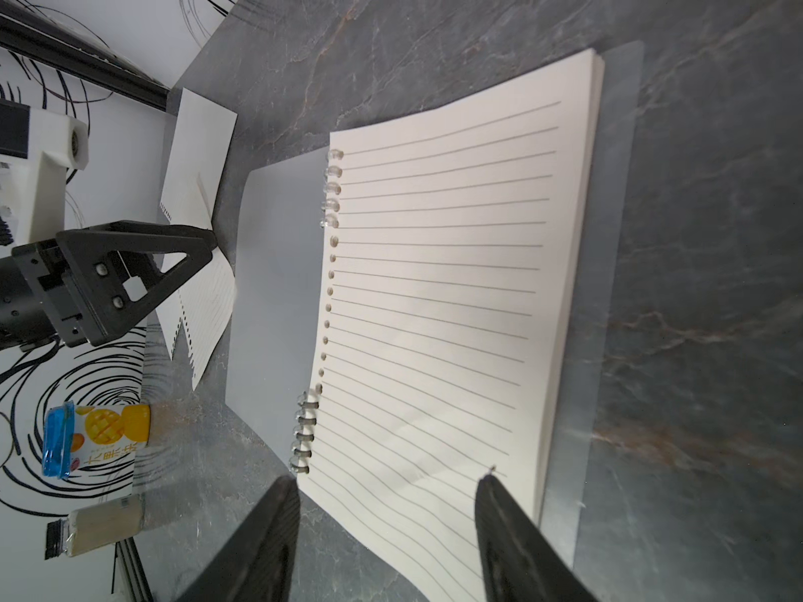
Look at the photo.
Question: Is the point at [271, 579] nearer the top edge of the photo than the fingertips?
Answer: no

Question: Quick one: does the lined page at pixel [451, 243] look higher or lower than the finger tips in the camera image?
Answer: higher

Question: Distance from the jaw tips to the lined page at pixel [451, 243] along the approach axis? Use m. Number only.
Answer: 0.086

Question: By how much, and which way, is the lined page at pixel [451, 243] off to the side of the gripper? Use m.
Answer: 0.028 right

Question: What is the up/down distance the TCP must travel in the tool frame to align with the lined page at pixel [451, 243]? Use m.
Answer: 0.041 up

